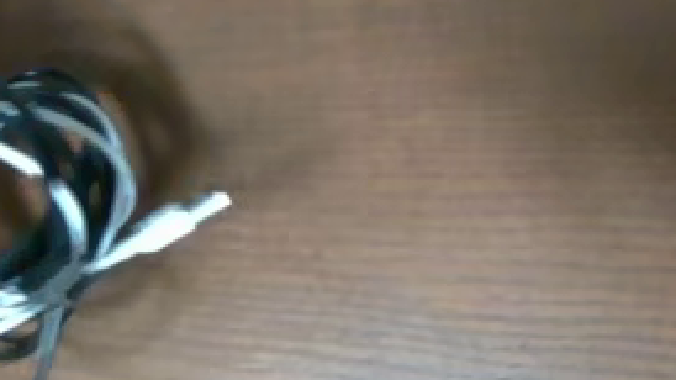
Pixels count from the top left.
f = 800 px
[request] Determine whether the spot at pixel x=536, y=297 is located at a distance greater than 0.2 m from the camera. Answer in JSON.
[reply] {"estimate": true}
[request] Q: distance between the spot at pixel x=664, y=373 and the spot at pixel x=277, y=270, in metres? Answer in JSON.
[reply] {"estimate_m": 0.122}
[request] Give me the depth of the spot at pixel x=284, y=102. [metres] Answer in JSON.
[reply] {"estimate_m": 0.270}
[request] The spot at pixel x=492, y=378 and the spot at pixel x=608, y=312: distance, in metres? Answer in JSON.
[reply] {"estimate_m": 0.039}
